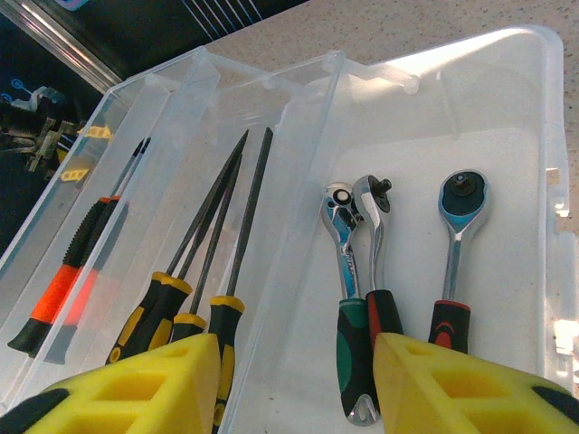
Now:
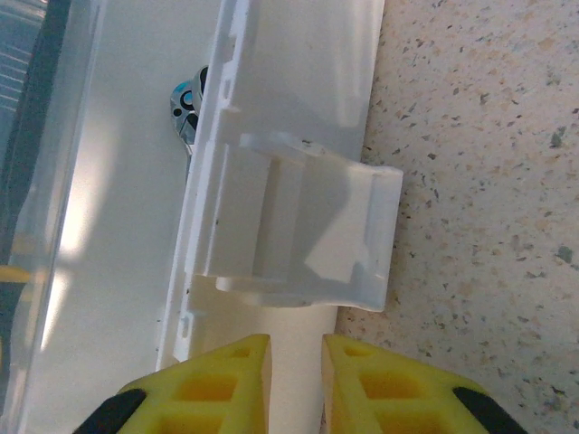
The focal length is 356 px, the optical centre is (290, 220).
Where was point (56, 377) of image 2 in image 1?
hidden
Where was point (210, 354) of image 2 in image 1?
on the gripper
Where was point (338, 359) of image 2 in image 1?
on the gripper
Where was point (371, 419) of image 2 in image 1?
on the gripper
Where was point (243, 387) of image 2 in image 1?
on the gripper
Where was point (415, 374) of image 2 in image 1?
on the gripper
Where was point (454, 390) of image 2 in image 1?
on the gripper
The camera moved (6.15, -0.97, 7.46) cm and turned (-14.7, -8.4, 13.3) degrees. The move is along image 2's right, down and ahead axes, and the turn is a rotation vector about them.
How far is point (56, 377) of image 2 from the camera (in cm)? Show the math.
Match in image 1: hidden, so can't triangulate
Depth: about 19.4 cm
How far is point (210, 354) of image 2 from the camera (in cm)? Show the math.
Match in image 1: it moves with the camera, so can't triangulate
Depth: about 7.7 cm
